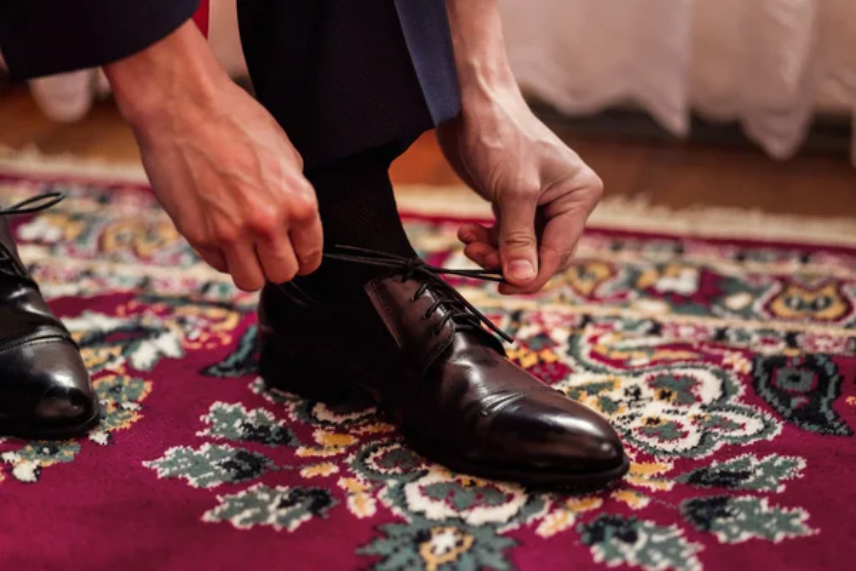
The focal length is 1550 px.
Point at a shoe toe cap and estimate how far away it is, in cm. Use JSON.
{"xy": [557, 436], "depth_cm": 91.4}
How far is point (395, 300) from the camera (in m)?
0.994
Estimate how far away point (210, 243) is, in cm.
88.4
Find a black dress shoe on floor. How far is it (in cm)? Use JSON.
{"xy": [434, 377], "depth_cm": 97.1}
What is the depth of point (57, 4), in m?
0.847
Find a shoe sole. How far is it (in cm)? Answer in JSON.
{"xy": [353, 391], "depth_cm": 104.6}
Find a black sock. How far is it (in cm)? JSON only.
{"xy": [355, 220], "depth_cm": 101.0}
